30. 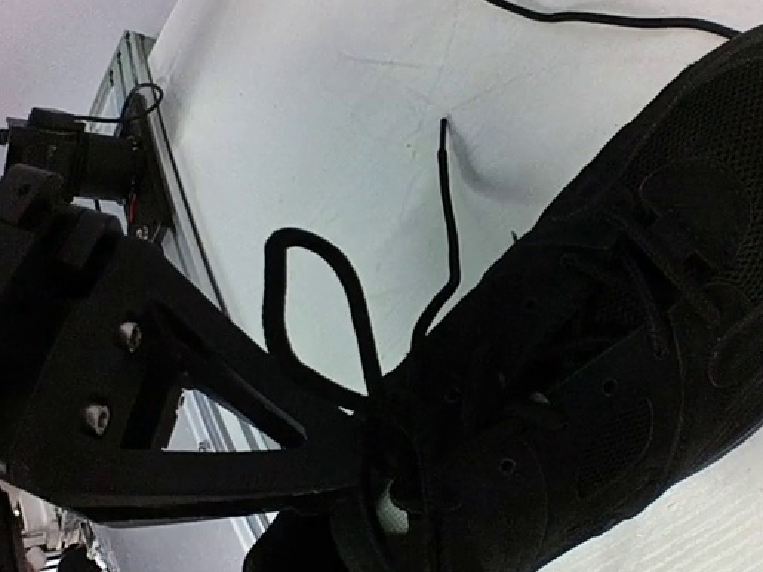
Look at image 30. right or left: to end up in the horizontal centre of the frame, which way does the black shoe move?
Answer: left
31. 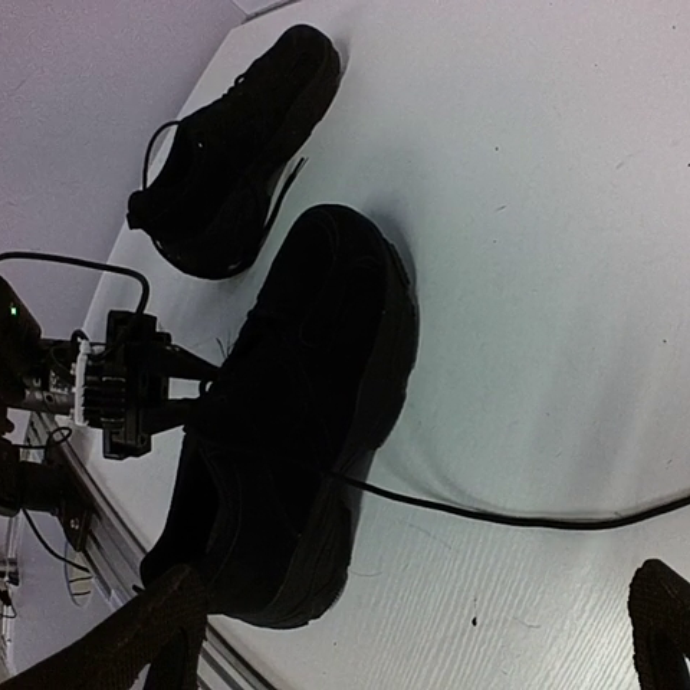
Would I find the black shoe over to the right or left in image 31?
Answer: left
